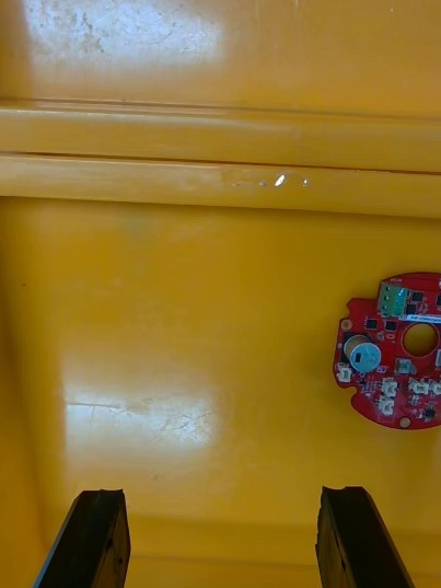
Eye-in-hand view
Distance, the spot at pixel (x=376, y=113) to the spot at pixel (x=384, y=279)? Report lengths in centimetres. Number only.
8.3
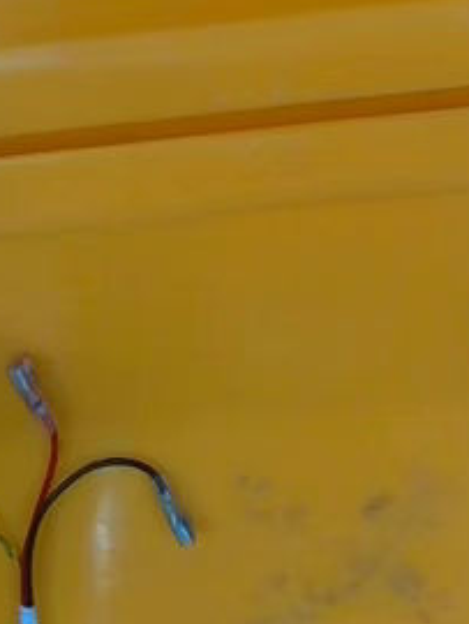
Distance, the spot at pixel (x=361, y=100) to the spot at pixel (x=313, y=188)? Report lengths in centimetres. Number only.
1.7
